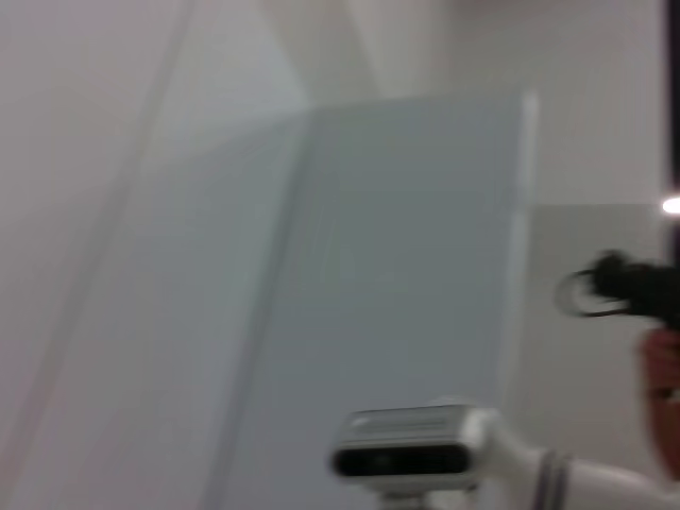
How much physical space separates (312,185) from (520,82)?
1435mm

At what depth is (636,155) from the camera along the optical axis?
2.043 metres

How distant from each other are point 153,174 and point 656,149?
1756 millimetres

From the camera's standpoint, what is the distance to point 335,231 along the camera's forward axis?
1.011 m

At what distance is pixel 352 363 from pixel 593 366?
109.0cm

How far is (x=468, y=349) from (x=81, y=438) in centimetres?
48.4

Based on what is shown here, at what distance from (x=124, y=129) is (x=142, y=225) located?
0.113m

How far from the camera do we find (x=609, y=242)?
6.304ft

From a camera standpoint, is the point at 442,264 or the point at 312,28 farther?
the point at 312,28

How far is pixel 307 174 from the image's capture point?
3.550 ft

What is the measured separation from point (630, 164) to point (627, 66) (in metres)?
0.365

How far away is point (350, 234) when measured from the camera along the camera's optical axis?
100.1cm

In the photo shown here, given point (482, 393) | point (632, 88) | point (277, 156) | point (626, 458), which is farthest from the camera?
point (632, 88)

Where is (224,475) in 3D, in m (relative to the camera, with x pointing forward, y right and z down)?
(0.867, -0.144, 0.290)

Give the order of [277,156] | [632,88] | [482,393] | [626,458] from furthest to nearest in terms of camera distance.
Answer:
[632,88] > [626,458] > [277,156] > [482,393]

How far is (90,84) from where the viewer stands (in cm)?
69.2

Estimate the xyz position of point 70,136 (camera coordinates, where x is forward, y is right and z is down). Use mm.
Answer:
(664, -266, -124)

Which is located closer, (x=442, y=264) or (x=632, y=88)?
(x=442, y=264)

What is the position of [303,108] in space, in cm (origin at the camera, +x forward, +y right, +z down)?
(117.2, -5.3, -27.0)

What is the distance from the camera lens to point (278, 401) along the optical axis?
898 mm

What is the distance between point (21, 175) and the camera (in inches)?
23.82

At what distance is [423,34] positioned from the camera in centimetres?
208.5

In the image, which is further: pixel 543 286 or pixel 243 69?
pixel 543 286
